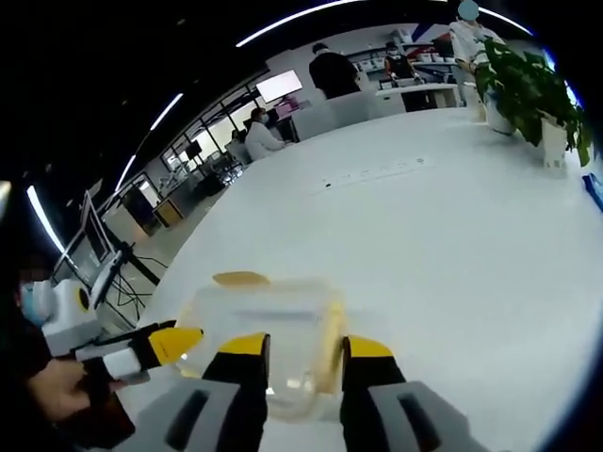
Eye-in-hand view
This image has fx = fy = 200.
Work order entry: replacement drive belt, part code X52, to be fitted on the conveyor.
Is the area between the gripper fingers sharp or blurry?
Blurry
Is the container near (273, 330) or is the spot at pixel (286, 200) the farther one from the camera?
spot at pixel (286, 200)
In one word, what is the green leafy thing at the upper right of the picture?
Plant
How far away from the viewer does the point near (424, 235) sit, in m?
0.209
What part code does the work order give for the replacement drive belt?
X52
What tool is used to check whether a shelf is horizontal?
A spirit level
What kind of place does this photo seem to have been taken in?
It looks like an indoor office or lab with people working in the background.
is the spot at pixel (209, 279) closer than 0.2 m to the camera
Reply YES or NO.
NO.
